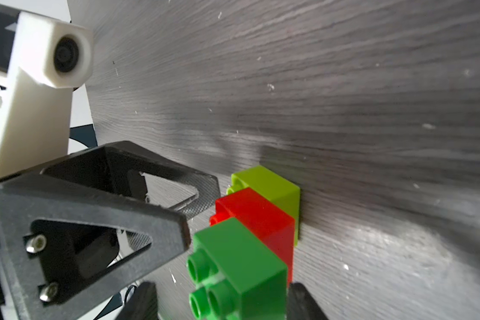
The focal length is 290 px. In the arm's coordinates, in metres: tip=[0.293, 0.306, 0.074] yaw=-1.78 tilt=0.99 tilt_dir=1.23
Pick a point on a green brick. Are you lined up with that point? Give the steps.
Green brick: pixel (238, 273)
Spot straight below the gripper: (229, 296)
Offset right in the image ~ 0.003 m
Offset up in the image ~ 0.011 m
Image right, in the arm's axes = (cos(yaw), sin(yaw)) = (cos(-1.78), sin(-1.78)) = (-0.208, -0.978)
Image up, in the arm's axes = (-sin(yaw), cos(yaw)) = (0.978, -0.208)
Move = offset right * image right + offset up * image up = 0.003 * (-0.208, -0.978) + 0.011 * (0.978, -0.208) = (0.010, -0.005) m
Target = tip + move = (0.293, 0.306) + (0.010, -0.005) = (0.303, 0.301) m
Distance to move = sqrt(0.010**2 + (-0.005)**2) = 0.011 m
Lined up (within 0.02 m)? 0.011 < 0.02, so yes
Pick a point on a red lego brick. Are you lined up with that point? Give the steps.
Red lego brick: pixel (266, 221)
Spot straight below the gripper: (229, 296)
Offset right in the image ~ -0.013 m (measured in the arm's xy plane; from this camera angle, the point appears right of the landing spot)
Offset up in the image ~ 0.009 m
Image right, in the arm's axes = (cos(yaw), sin(yaw)) = (cos(-1.78), sin(-1.78)) = (-0.208, -0.978)
Image up, in the arm's axes = (-sin(yaw), cos(yaw)) = (0.978, -0.208)
Move = offset right * image right + offset up * image up = -0.013 * (-0.208, -0.978) + 0.009 * (0.978, -0.208) = (0.012, 0.011) m
Target = tip + move = (0.293, 0.306) + (0.012, 0.011) = (0.305, 0.317) m
Distance to move = sqrt(0.012**2 + 0.011**2) = 0.016 m
Lined up (within 0.02 m)? 0.016 < 0.02, so yes
